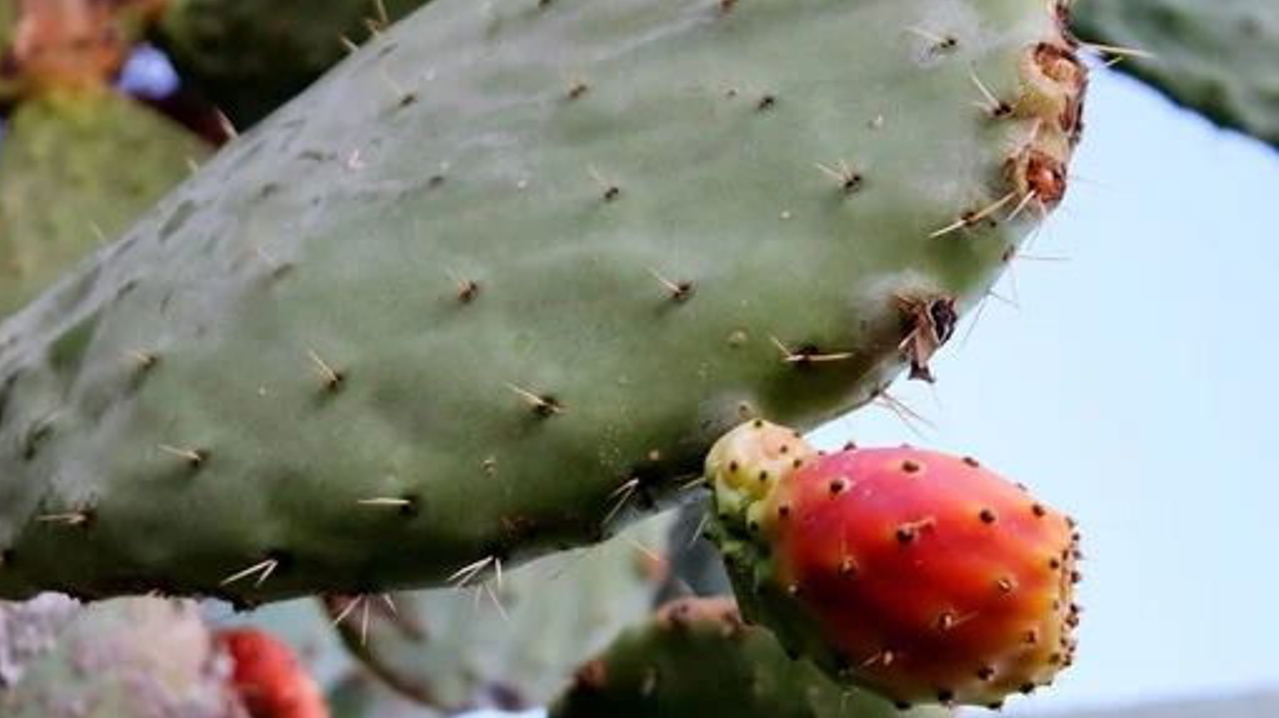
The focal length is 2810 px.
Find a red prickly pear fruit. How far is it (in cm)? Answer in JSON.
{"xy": [909, 571], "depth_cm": 55.4}
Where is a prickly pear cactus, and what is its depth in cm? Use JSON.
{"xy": [506, 266], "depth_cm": 64.0}
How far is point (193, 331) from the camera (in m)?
0.677
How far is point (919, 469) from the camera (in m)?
0.565
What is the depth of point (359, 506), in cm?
61.7
